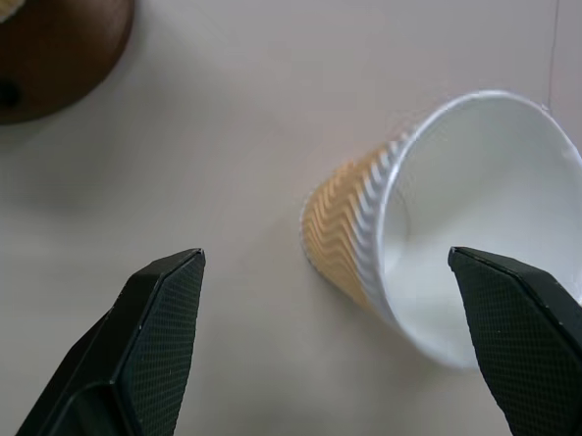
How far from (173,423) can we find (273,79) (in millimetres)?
148

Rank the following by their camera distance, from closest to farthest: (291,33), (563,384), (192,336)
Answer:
(563,384)
(192,336)
(291,33)

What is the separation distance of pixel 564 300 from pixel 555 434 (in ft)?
0.072

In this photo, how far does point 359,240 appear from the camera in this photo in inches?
4.30

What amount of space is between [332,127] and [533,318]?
137 millimetres

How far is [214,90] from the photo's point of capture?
0.557ft

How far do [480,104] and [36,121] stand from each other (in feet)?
0.512

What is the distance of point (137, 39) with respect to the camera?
0.521 feet

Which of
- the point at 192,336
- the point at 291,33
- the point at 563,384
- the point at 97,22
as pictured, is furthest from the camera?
the point at 291,33

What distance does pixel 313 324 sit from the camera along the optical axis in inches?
7.25

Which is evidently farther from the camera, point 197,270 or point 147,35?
point 147,35

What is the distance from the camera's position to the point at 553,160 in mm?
121

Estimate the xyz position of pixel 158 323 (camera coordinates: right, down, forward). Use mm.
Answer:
(-24, 19, 69)

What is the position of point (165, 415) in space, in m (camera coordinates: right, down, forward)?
(-0.023, 0.037, 0.071)

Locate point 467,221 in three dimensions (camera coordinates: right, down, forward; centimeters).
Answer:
(7.2, 0.2, 15.8)

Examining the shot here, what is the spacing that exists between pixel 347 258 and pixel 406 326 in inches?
1.01

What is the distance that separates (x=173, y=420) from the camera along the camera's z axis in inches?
2.92

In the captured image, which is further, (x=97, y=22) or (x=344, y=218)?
(x=97, y=22)

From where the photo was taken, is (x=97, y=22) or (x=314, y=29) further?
(x=314, y=29)

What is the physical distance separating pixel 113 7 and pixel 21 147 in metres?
0.065

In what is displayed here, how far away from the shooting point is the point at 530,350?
0.069m

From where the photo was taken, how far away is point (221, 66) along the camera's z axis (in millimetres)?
171

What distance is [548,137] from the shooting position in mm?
117
